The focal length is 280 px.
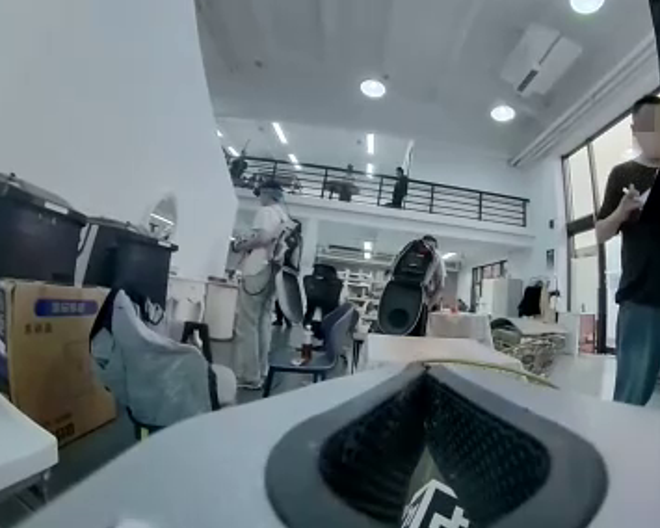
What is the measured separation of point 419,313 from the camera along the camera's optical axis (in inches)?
74.91

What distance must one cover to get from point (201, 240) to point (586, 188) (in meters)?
6.98

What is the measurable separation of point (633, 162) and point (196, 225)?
4221 mm

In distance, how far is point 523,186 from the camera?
600.8cm

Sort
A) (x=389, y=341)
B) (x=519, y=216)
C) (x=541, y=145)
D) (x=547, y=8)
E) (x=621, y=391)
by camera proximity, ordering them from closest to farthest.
(x=621, y=391), (x=389, y=341), (x=547, y=8), (x=541, y=145), (x=519, y=216)

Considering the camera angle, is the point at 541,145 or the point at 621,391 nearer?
the point at 621,391

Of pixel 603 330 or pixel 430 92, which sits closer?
pixel 603 330

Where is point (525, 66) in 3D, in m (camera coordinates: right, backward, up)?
(3.337, -3.476, 3.653)

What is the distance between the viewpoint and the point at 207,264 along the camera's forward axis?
4093 mm

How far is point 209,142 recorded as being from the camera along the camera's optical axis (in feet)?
11.66

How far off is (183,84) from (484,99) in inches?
232.70

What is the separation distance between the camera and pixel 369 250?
282.31 inches

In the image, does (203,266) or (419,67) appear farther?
(419,67)

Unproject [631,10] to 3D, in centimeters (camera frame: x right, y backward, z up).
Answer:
(429.5, -155.4, 396.4)

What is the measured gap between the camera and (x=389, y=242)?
6779 mm

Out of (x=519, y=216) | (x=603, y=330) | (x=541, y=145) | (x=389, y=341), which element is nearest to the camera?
(x=389, y=341)

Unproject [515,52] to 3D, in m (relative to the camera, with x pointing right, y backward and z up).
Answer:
(3.054, -3.356, 3.782)

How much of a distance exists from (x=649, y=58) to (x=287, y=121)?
28.305 ft

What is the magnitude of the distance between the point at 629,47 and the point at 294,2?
20.646 ft

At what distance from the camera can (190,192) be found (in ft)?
11.16

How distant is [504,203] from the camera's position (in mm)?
6006

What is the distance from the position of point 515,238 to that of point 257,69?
25.319 ft

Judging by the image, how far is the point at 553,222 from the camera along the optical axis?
190.75 inches
